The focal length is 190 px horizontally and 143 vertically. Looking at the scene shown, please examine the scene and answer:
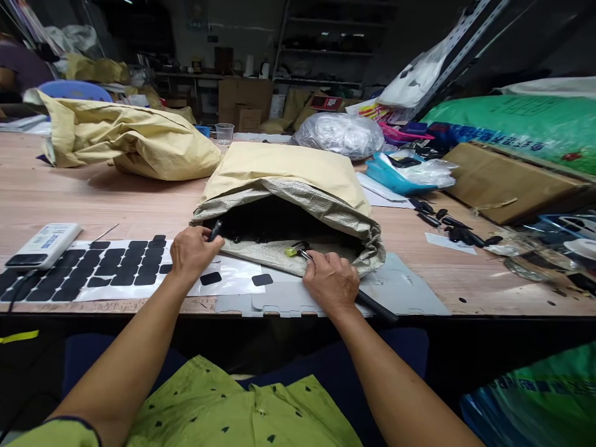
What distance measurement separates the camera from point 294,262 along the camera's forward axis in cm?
43.0

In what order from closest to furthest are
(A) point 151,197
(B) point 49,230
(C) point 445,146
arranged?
(B) point 49,230
(A) point 151,197
(C) point 445,146

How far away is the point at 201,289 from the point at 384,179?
80.4 cm

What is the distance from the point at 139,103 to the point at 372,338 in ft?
9.453

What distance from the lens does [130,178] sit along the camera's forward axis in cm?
53.6

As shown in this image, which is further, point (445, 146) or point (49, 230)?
point (445, 146)

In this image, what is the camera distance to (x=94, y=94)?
81.0cm

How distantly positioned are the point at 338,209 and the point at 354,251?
189 millimetres

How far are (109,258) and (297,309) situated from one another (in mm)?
404

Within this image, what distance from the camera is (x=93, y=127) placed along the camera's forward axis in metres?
0.349

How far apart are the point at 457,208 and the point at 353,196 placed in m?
0.530

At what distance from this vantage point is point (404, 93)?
3.624 feet

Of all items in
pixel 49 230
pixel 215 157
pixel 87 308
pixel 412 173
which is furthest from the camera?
pixel 412 173

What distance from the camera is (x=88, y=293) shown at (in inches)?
9.99

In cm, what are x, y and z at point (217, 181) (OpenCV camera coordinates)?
(-20.4, -14.5, 46.3)

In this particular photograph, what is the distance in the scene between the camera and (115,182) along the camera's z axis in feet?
1.639

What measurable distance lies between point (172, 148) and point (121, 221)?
29.2cm

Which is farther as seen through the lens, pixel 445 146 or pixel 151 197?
pixel 445 146

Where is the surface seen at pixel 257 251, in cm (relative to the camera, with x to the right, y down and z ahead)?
(-8.9, 8.1, 42.3)

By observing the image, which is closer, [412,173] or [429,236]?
[429,236]

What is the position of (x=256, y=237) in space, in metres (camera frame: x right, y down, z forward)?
(-0.100, 0.045, 0.464)

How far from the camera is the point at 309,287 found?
15.16 inches

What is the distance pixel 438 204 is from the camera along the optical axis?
82.9 cm
